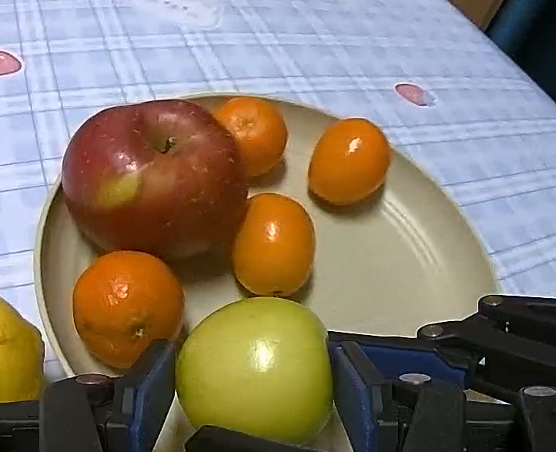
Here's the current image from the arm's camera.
point 119,313 camera depth (centimeters)	18
sensor-to-point 296,214 distance (centimeters)	22
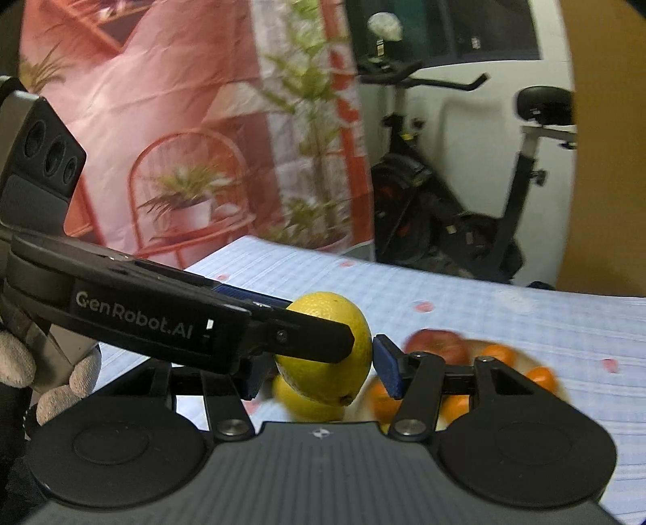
point 166,341 camera depth (centimeters)	7
sensor-to-point 390,100 distance (centimeters)	138
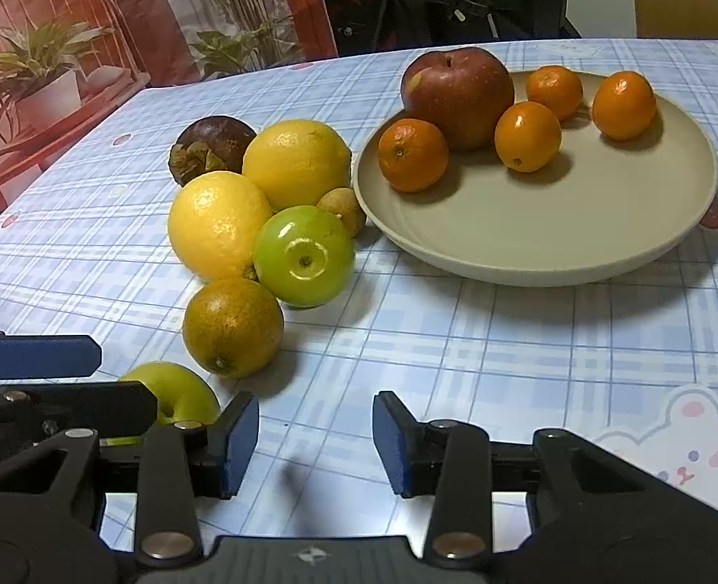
point 420,534 camera depth (centimeters)	15
sensor-to-point 309,2 distance (centimeters)	108
